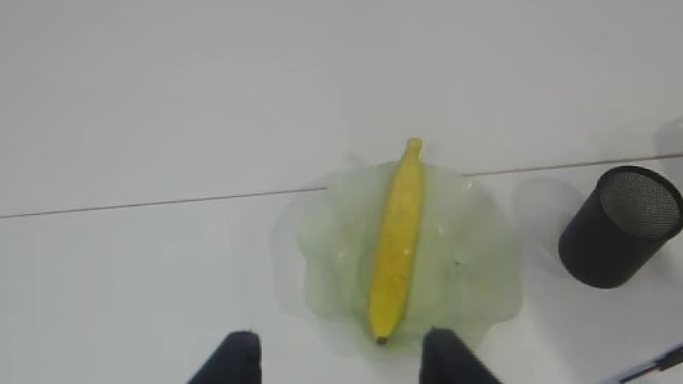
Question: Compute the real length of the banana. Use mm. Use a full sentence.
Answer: Lengthwise, the banana comes in at around 197 millimeters.

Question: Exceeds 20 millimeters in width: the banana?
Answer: Yes.

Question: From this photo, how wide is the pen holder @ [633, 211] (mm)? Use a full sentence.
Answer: The pen holder @ [633, 211] has a width of 77 millimeters.

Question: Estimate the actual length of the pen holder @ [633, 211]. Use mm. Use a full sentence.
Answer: The maximum extent of the pen holder @ [633, 211] is roughly 125 millimeters.

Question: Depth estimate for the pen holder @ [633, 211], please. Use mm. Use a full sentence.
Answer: The depth of the pen holder @ [633, 211] is 609 millimeters.

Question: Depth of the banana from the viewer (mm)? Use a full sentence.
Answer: Seen from the camera, the banana lies at a depth of 631 millimeters.

